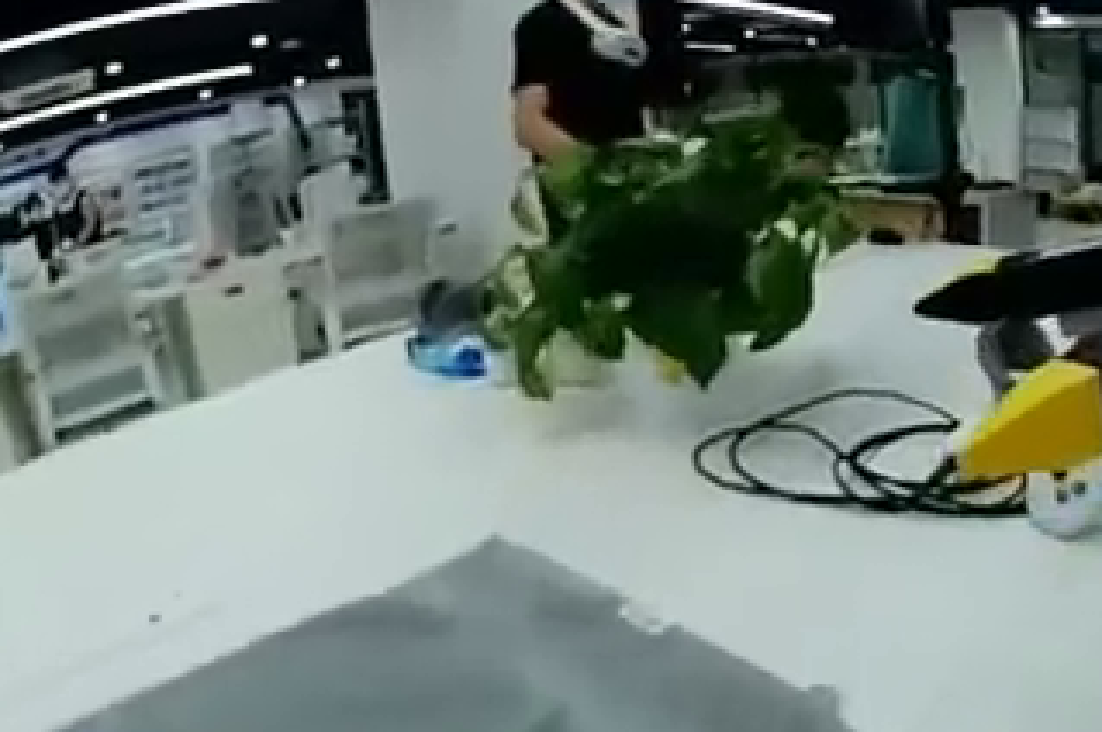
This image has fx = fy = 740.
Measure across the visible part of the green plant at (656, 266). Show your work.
Real size ~ 39.3 cm
Edge pixels: (489, 307), (848, 220)
Size in pixels = sqrt((848 - 489)**2 + (307 - 220)**2) = 369 px
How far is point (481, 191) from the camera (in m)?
3.247
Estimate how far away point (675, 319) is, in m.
0.644
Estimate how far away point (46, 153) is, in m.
4.780
